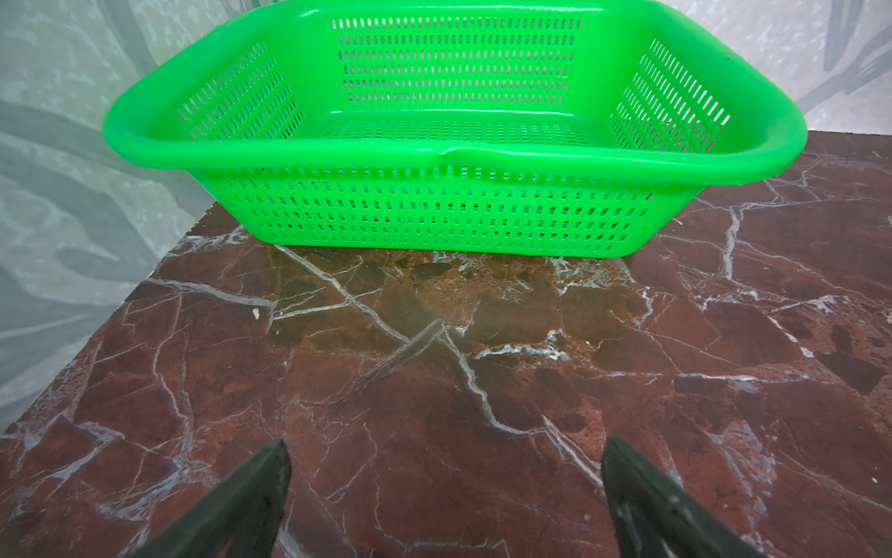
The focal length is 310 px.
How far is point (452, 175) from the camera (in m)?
0.16
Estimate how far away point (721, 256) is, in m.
0.23
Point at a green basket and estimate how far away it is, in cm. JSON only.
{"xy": [531, 130], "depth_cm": 32.6}
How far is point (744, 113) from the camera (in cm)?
17.1
